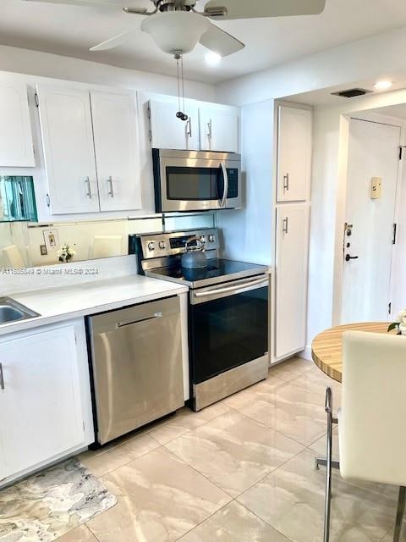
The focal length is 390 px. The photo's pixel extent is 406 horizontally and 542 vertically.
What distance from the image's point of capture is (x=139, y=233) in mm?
2938

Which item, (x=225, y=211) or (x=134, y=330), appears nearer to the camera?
(x=134, y=330)

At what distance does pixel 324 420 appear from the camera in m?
2.56

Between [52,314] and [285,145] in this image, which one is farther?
[285,145]

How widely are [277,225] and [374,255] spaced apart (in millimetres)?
1167

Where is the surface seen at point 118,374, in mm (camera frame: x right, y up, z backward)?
(-488, -601, -2260)

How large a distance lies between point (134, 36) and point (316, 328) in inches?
103

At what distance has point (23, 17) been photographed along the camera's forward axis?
1931 millimetres

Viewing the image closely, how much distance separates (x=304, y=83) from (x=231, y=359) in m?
1.99

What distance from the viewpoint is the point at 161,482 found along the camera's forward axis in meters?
2.05

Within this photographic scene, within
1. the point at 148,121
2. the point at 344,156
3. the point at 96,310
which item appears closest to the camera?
the point at 96,310

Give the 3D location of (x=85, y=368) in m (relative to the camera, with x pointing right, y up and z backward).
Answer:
(-0.65, -0.54, -2.16)

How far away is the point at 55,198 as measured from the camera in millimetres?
2246

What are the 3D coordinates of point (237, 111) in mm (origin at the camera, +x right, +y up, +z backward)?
(270, 1255, -3066)

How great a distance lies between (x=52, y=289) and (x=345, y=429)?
1.94 meters

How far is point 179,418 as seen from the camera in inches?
104

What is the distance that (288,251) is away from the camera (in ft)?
10.4

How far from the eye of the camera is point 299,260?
10.7ft

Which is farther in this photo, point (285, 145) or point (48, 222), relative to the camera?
point (285, 145)

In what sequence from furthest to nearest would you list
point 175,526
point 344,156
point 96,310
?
point 344,156
point 96,310
point 175,526

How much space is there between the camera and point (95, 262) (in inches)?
109

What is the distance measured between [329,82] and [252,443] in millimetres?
2318

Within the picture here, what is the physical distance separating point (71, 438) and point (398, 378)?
67.8 inches
